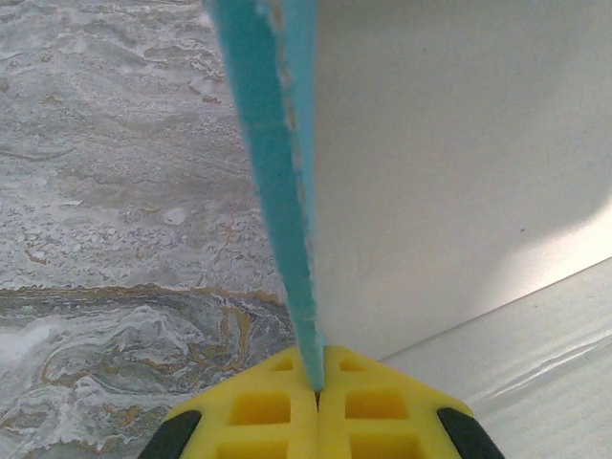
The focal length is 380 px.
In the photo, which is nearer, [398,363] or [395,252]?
[395,252]

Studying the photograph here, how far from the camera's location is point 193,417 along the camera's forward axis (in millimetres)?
62

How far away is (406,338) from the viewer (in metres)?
0.137

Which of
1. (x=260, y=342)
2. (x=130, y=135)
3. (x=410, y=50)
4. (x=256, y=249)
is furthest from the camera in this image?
(x=130, y=135)

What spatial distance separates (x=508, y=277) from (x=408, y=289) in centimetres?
4.5

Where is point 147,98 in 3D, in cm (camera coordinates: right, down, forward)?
(-9.7, -7.8, 22.2)

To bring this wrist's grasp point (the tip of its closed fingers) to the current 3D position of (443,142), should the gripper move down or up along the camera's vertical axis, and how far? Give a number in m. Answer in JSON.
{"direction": "up", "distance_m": 0.054}

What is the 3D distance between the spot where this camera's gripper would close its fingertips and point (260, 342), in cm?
5.4

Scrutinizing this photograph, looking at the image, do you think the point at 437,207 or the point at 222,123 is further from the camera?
the point at 222,123

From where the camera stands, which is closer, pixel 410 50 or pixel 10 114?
pixel 410 50

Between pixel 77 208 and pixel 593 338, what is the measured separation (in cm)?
22.8

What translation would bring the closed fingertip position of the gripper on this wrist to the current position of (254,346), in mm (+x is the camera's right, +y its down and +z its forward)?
(-22, 9, 49)

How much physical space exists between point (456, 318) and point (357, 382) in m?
0.081

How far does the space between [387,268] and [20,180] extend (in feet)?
0.639

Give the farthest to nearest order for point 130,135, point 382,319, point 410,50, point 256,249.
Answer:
1. point 130,135
2. point 256,249
3. point 382,319
4. point 410,50

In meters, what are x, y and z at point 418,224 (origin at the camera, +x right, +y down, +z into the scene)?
(0.027, -0.001, 0.095)

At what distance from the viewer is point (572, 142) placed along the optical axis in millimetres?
96

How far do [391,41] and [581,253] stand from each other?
130 millimetres

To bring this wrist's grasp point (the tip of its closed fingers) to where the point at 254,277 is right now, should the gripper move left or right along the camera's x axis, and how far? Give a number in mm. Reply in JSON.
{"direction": "left", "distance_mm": 25}

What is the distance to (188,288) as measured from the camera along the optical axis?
0.510 ft

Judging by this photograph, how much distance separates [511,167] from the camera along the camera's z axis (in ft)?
0.310

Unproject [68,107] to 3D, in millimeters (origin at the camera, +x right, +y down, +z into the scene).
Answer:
(-144, -73, 220)

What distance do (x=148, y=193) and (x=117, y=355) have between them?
7.8 centimetres

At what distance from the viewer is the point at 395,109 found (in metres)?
0.069

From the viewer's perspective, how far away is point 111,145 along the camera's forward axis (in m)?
0.202

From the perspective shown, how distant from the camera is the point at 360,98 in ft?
0.211

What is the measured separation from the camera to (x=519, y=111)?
0.269ft
